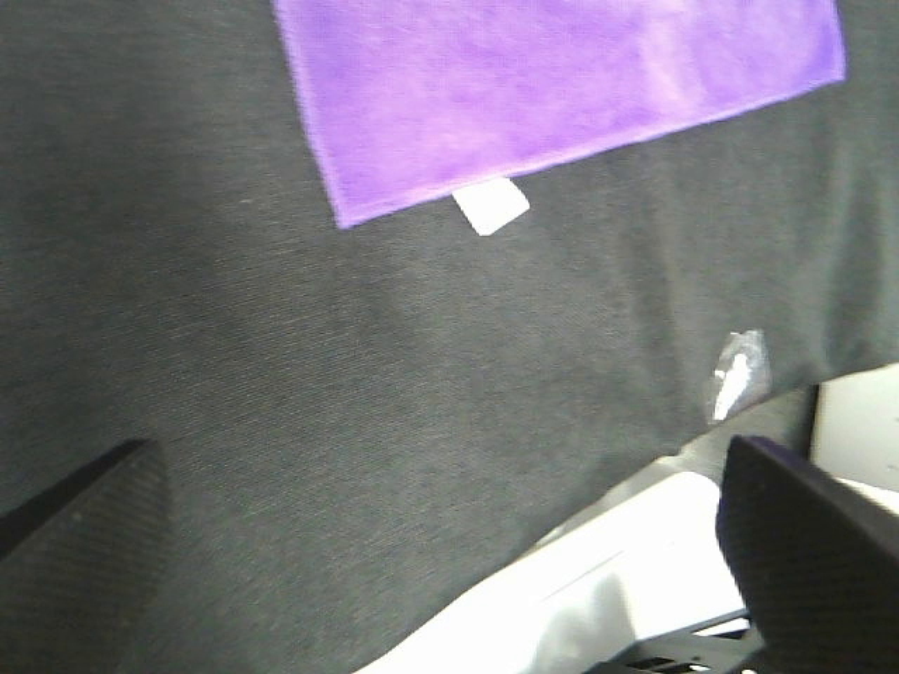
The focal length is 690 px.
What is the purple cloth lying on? A dark grey fabric surface
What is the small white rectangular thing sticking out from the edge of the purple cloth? It looks like a fabric tag or label.
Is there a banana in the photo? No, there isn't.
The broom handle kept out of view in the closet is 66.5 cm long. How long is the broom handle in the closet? The broom handle is 66.5 cm long.
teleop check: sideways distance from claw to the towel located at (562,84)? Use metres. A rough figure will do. right: 0.06 meters
